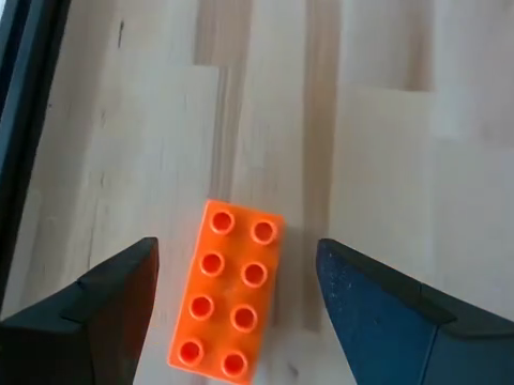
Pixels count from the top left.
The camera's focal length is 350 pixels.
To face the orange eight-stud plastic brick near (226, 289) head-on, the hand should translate 1 cm left and 2 cm down.
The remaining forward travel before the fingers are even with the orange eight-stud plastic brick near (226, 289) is 1 cm.
